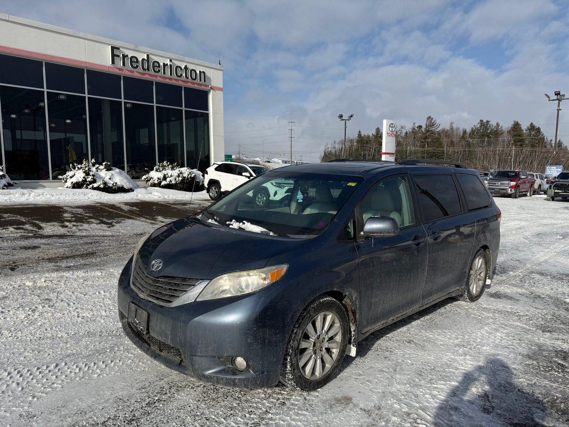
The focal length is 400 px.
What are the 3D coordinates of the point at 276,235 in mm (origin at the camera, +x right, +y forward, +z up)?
(-62, 3164, -178)

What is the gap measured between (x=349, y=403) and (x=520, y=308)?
318 centimetres

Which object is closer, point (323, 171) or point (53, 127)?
point (323, 171)

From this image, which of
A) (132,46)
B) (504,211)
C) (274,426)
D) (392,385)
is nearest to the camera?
(274,426)

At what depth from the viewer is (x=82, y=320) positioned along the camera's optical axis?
3984 mm

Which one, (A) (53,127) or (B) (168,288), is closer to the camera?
(B) (168,288)

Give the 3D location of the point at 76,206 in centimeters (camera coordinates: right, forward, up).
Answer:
(-663, 1270, 23)

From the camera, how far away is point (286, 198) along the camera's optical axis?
3.88 metres

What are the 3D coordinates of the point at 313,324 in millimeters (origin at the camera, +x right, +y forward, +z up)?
(209, 2908, -806)

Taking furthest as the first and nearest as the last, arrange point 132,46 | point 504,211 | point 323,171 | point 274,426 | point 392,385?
point 132,46 > point 504,211 > point 323,171 > point 392,385 > point 274,426

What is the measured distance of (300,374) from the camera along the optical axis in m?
2.83

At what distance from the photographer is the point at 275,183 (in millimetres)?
4188

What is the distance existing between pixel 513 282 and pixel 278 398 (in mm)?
4716

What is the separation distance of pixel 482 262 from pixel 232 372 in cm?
388

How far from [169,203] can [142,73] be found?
9.51 meters

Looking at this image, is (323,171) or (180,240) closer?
(180,240)

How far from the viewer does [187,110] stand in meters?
22.9

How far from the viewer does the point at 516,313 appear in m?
4.70

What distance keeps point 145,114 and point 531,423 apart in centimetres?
2159

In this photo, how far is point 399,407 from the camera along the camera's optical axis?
2.78 m

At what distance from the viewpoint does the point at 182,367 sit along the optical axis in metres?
2.71

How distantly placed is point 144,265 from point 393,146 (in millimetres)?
19419

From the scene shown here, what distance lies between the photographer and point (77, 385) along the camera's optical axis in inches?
113
